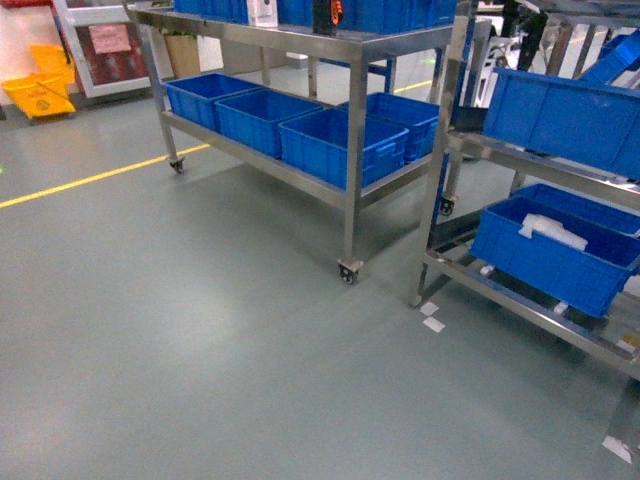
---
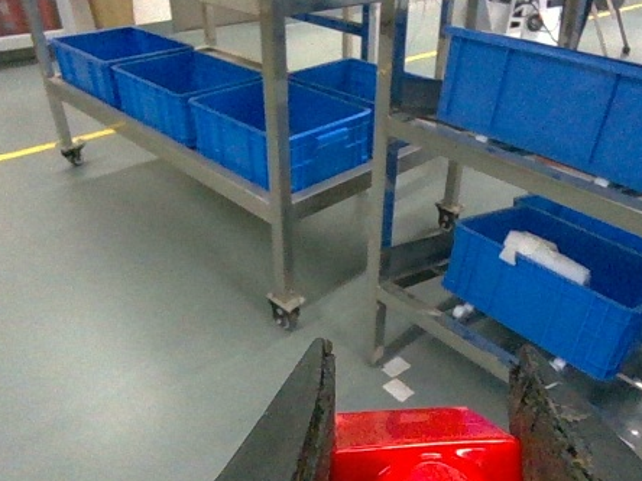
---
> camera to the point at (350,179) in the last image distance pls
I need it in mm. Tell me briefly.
Around 1578 mm.
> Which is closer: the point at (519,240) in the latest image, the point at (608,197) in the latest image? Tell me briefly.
Should be the point at (608,197) in the latest image.
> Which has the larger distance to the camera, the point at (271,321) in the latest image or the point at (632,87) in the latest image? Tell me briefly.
Farther: the point at (271,321) in the latest image
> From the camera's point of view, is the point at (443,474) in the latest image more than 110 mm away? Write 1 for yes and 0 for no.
0
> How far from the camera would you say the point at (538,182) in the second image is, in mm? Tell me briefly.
924 mm from the camera.
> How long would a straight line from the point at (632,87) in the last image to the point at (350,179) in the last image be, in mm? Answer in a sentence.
My estimate is 839 mm.
